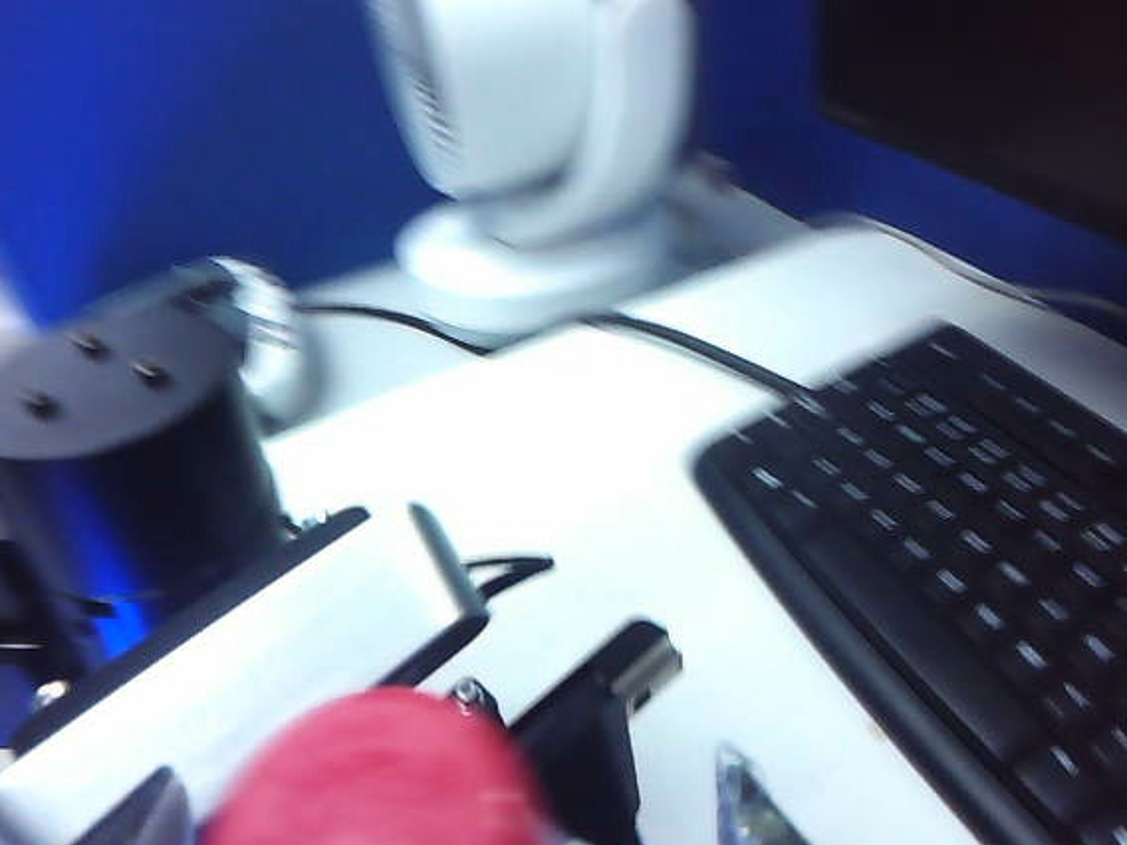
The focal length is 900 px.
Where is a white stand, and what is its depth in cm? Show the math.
Pixel: (487, 284)
Edge pixels: (403, 268), (671, 270)
Size in pixels = √((671 - 403)² + (270 - 268)²) = 268 px
Actual size ≈ 20.2 cm
Depth = focal length × actual size / size in pixels = 900 × 20.2 / 268 = 67.8 cm
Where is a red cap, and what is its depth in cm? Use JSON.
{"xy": [393, 796], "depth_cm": 8.6}
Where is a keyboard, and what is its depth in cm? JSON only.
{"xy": [949, 522], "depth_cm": 36.0}
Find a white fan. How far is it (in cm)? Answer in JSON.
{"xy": [538, 66], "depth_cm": 53.5}
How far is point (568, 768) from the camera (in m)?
0.20
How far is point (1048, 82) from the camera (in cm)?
30.9
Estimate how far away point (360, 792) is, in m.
0.09
